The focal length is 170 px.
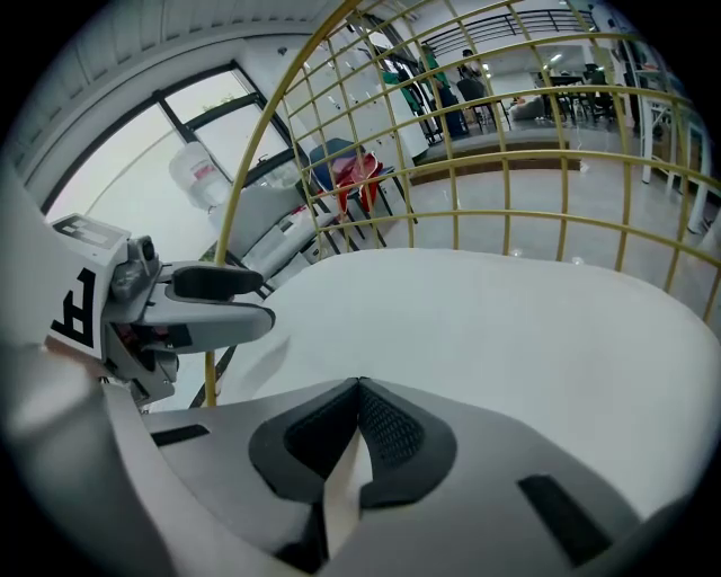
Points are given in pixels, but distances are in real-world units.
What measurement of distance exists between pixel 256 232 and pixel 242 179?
797 millimetres

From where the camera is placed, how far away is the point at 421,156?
1.834 m

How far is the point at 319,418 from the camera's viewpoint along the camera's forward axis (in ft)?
0.238

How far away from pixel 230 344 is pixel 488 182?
1.845 metres

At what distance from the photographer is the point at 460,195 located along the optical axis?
1.158 metres

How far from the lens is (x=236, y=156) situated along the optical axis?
1.151 meters

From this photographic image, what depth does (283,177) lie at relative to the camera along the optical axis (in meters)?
1.570

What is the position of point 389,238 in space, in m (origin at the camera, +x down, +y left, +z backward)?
(-0.404, -0.207, -1.205)

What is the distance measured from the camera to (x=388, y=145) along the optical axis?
1.444 meters

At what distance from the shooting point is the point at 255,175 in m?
1.322

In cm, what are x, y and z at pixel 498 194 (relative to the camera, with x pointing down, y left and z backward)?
(-72.1, -99.9, -93.3)

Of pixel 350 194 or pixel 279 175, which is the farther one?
pixel 279 175

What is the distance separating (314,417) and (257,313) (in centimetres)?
9.3

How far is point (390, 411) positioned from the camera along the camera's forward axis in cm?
7.6

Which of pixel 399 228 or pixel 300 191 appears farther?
pixel 399 228

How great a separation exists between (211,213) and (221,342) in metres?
1.233

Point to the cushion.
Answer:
[508, 328]

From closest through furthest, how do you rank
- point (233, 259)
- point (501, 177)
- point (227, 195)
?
point (233, 259)
point (227, 195)
point (501, 177)
